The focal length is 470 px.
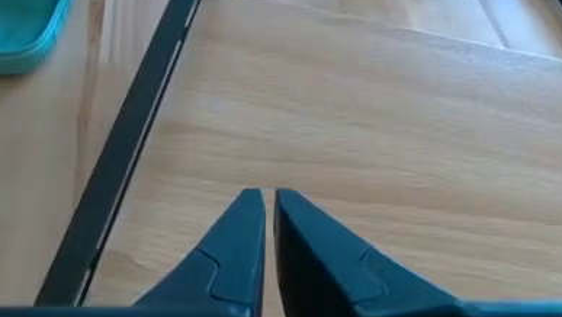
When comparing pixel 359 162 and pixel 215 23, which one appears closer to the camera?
pixel 359 162

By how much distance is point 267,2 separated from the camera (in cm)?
26.3

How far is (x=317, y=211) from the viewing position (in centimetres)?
9.4

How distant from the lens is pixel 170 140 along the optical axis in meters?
0.21

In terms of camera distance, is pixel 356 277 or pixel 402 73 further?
pixel 402 73

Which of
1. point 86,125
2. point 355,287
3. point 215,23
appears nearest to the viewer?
point 355,287

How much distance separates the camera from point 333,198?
0.674ft

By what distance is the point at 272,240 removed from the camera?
18.7 cm

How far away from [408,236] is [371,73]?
0.288ft

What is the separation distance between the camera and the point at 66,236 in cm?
14.5

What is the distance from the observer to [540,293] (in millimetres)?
200

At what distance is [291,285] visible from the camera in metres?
0.09

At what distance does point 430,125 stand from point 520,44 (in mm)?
338

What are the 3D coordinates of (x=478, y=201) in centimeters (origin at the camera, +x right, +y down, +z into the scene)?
(8.5, 1.8, 21.7)

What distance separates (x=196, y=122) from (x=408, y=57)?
0.12m

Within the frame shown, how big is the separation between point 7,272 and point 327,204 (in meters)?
0.23

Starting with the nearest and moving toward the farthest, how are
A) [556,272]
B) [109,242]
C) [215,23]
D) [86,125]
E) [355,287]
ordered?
1. [355,287]
2. [109,242]
3. [556,272]
4. [215,23]
5. [86,125]

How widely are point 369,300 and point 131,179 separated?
14.9 cm

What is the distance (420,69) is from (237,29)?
0.10m

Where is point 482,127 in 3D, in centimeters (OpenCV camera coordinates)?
(9.7, -1.6, 24.0)

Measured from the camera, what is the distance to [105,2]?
0.45 meters

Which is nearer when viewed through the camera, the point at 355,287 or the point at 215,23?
the point at 355,287

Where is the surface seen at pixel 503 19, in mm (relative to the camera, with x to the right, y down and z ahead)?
(236, -149, 525)
